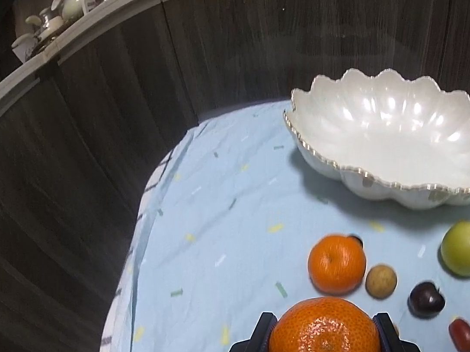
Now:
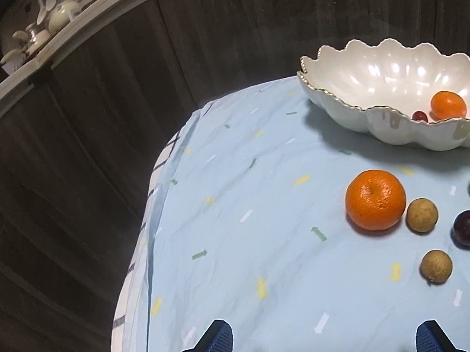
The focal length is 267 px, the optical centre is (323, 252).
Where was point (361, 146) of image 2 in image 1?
[338, 195]
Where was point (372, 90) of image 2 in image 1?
[365, 124]
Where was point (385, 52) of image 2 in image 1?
[383, 86]
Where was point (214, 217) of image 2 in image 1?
[192, 257]
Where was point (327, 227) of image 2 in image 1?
[290, 282]
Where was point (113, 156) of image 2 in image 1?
[113, 155]
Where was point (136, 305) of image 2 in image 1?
[121, 330]
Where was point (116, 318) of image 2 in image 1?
[104, 337]
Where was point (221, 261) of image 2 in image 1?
[195, 302]
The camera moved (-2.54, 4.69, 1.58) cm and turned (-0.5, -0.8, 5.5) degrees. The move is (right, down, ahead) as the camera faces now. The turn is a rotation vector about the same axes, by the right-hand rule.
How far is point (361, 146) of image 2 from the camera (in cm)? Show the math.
In image 1: (338, 195)
Lens distortion: too large to triangulate
Estimated depth: about 26.8 cm
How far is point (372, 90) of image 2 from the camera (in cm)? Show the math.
In image 1: (365, 124)
Lens distortion: too large to triangulate
Estimated depth: about 33.5 cm
